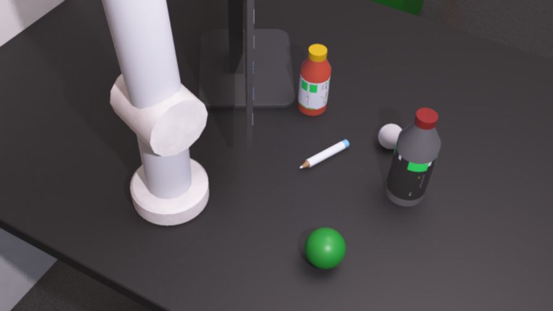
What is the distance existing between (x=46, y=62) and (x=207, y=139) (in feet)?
1.19

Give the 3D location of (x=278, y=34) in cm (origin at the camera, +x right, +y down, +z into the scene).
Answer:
(0.3, -23.6, 120.4)

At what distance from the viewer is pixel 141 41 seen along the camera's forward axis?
2.219 feet

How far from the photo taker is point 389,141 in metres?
1.00

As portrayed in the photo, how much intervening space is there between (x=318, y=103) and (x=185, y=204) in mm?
304

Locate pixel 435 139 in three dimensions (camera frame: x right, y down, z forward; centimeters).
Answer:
(22.1, -2.2, 85.8)

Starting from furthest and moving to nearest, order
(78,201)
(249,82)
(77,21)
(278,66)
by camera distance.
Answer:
1. (77,21)
2. (278,66)
3. (78,201)
4. (249,82)

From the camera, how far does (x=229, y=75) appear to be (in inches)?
44.01

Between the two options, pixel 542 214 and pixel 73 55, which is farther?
pixel 73 55

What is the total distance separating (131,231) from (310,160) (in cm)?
29.6

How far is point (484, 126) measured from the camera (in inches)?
42.06

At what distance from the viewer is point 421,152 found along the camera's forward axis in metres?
0.86

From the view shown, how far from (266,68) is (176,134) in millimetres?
390

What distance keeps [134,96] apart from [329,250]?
1.061 ft

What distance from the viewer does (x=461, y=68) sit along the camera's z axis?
46.10 inches

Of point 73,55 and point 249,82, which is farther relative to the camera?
point 73,55

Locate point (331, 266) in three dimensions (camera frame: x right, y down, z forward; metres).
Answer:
(0.074, 0.150, 0.837)

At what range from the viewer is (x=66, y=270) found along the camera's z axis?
1.59 m

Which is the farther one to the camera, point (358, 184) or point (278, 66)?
point (278, 66)

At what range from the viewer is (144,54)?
2.269 feet

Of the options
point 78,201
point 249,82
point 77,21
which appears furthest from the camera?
point 77,21

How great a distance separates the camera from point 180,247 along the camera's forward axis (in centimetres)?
87.9

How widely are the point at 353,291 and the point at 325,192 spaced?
17.4 centimetres
